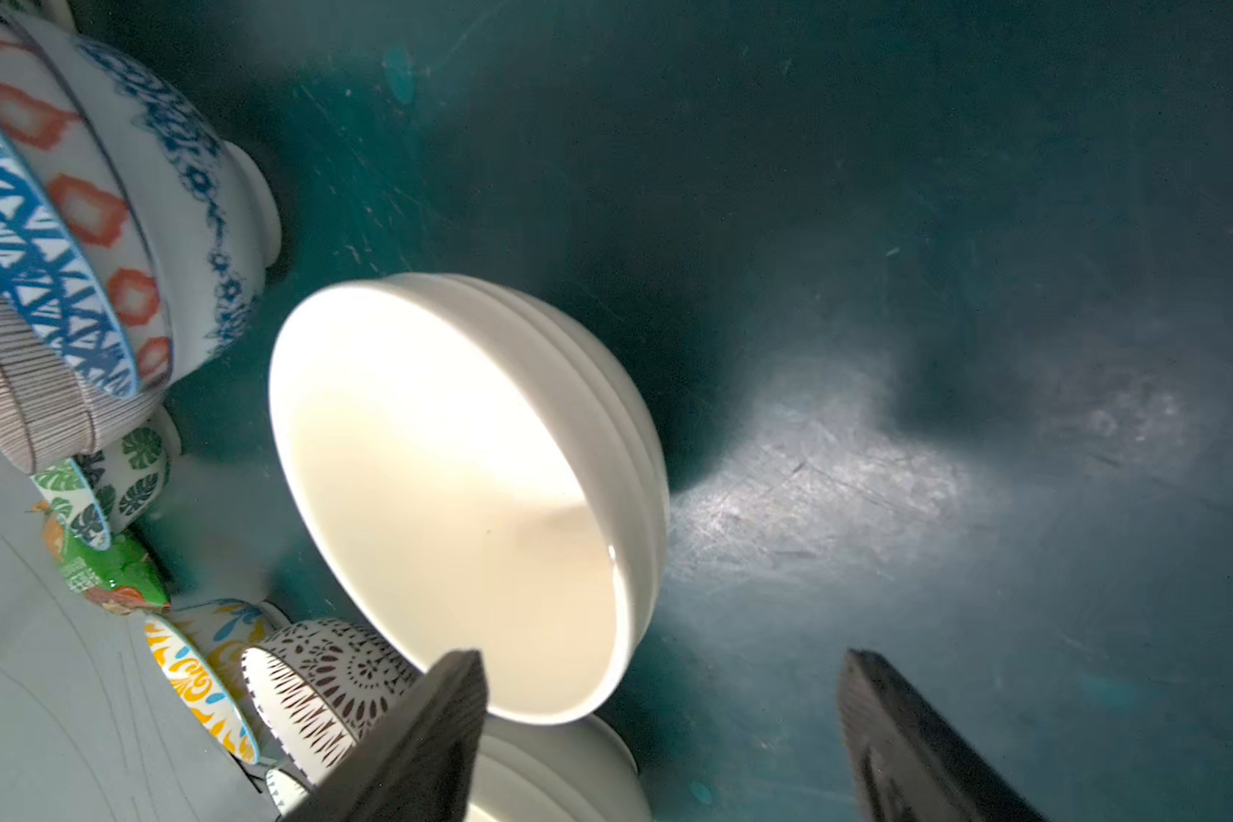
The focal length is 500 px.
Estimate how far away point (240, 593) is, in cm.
40.4
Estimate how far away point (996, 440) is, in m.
0.120
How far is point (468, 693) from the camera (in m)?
0.090
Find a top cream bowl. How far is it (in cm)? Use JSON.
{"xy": [481, 498], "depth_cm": 17.5}
